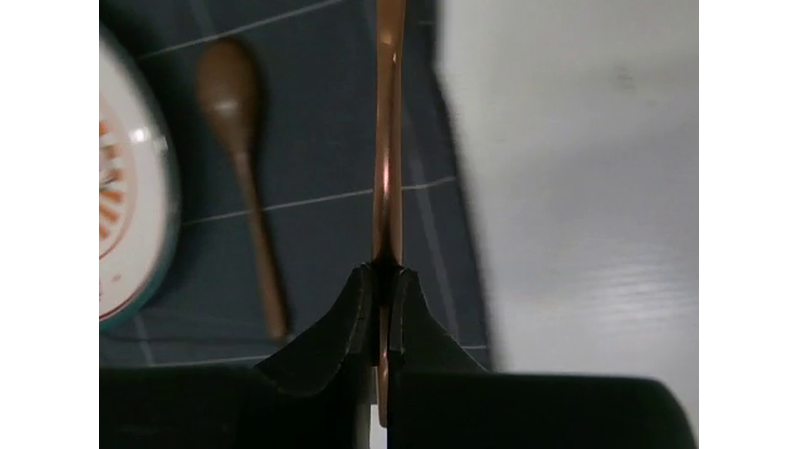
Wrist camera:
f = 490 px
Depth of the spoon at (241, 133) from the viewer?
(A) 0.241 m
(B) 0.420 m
A

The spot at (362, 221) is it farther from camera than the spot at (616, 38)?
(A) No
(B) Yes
B

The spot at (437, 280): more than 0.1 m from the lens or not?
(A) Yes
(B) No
A

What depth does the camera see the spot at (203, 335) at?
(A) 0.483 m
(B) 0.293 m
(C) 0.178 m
B

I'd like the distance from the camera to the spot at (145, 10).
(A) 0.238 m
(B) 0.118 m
A

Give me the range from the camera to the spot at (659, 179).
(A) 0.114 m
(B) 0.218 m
B

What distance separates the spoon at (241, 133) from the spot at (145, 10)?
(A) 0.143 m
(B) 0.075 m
B

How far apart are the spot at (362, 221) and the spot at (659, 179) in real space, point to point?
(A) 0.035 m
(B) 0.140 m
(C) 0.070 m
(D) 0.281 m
B

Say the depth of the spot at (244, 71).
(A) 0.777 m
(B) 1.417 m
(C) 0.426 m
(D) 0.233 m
D

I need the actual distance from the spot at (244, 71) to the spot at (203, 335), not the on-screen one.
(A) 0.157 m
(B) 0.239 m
A

